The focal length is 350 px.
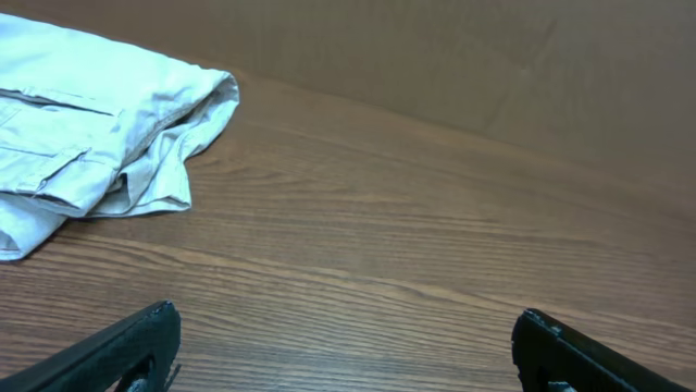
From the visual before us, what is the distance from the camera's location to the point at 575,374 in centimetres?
7.1

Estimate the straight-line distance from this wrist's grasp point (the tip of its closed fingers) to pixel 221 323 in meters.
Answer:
0.164

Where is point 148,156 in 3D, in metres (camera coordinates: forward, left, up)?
(0.292, 0.167, 0.034)

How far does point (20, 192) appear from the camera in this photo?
8.43 inches

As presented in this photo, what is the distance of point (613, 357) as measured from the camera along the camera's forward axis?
0.066 m

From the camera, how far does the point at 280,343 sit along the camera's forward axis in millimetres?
230

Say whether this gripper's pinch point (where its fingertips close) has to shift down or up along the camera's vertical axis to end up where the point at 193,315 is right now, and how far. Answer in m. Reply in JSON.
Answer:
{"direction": "down", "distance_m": 0.042}

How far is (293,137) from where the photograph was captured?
43.8cm

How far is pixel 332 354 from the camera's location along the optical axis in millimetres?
237

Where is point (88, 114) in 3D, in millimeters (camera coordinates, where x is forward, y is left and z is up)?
(287, 214, 67)

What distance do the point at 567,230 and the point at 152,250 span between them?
49.0 centimetres

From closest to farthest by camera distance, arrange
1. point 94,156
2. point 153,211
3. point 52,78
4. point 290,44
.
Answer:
point 94,156, point 153,211, point 52,78, point 290,44

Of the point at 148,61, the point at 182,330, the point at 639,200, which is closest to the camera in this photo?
the point at 182,330

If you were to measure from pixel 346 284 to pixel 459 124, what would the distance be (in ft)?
1.468

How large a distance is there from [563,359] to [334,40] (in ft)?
1.737

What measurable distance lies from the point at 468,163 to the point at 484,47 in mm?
185

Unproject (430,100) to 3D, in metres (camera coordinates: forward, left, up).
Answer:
(0.599, -0.137, 0.163)

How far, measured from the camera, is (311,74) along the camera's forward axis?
55.6cm

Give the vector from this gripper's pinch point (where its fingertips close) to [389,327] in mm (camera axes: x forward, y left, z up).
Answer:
(172, -32, -65)

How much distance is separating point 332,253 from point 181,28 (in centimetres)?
41.4

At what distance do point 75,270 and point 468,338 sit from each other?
0.935 feet

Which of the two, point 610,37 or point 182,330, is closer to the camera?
point 182,330

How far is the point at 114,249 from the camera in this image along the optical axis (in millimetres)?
244

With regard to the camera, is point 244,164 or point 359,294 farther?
point 244,164

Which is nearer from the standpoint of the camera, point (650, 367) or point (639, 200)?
point (650, 367)

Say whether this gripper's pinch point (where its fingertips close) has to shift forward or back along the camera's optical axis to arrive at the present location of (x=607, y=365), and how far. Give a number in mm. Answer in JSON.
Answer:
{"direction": "back", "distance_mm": 31}

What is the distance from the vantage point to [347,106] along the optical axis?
56.6cm
